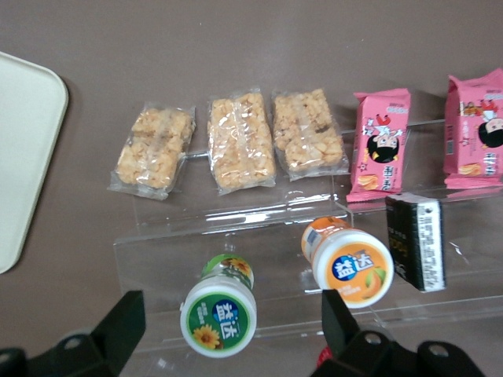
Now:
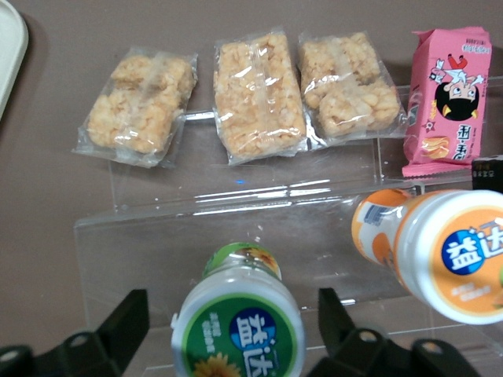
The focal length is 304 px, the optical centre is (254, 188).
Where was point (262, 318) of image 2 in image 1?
[230, 305]
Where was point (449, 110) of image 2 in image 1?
[377, 155]
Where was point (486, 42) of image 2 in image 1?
[405, 105]
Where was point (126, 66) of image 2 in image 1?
[142, 121]
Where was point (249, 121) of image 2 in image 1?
[233, 162]
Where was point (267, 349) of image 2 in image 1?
[233, 322]
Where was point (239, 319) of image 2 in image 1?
[217, 305]
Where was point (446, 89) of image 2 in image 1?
[374, 140]
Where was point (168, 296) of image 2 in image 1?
[178, 288]
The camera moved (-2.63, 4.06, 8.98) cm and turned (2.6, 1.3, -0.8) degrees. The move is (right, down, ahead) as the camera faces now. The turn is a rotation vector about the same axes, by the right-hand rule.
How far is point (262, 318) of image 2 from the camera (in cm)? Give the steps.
In image 1: (230, 305)
Lens distortion: small
Without the rotation = (230, 305) rotated by (-2.6, -1.3, 0.8) degrees = (221, 321)
Disparity in x = 221 - 262 = -41 px
Pixels from centre = 221 - 254 = -33 px
Depth = (focal length * move right - pixels from centre * move ahead) / disparity = (304 * (-2.63) - (-33) * 8.98) / (-41) = (-799.52 - (-296.34)) / (-41) = -503.18 / (-41) = 12.3 cm
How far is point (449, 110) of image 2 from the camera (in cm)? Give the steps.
In image 1: (377, 155)
Lens distortion: small
Without the rotation = (377, 155) rotated by (-2.6, -1.3, 0.8) degrees = (369, 171)
Disparity in x = 369 - 449 = -80 px
Pixels from centre = 369 - 254 = 115 px
Depth = (focal length * move right - pixels from centre * move ahead) / disparity = (304 * (-2.63) - 115 * 8.98) / (-80) = (-799.52 - 1032.7) / (-80) = -1832.22 / (-80) = 22.9 cm
